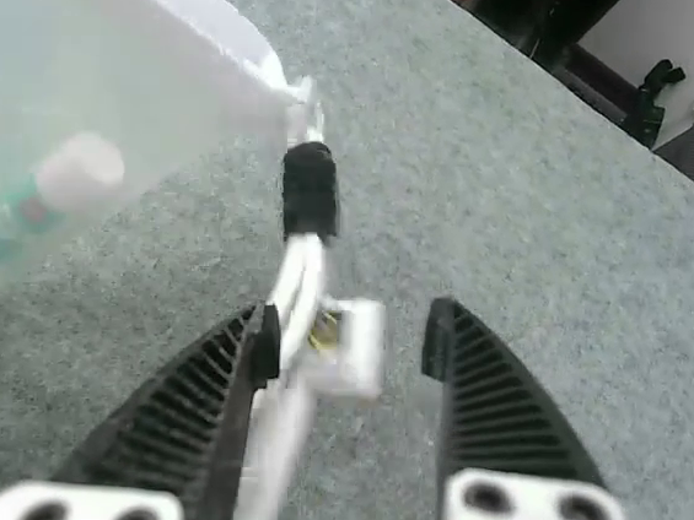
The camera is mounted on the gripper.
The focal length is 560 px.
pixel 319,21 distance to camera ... 394 mm
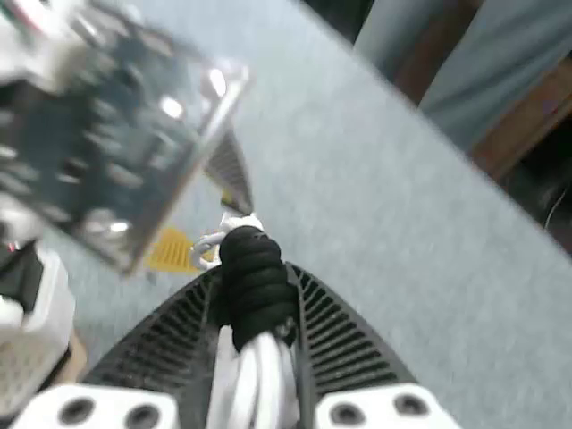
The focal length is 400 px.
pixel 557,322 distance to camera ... 430 mm
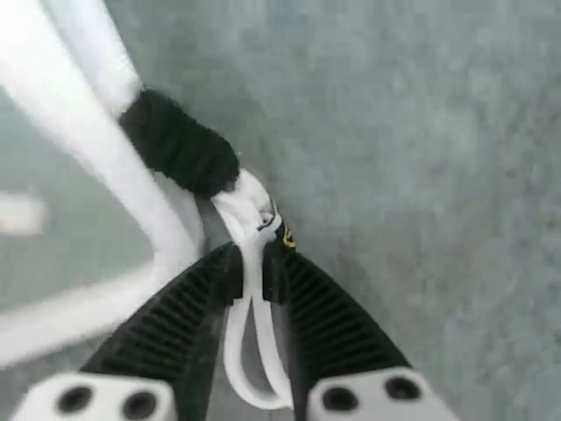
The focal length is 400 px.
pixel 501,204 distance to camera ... 118 mm
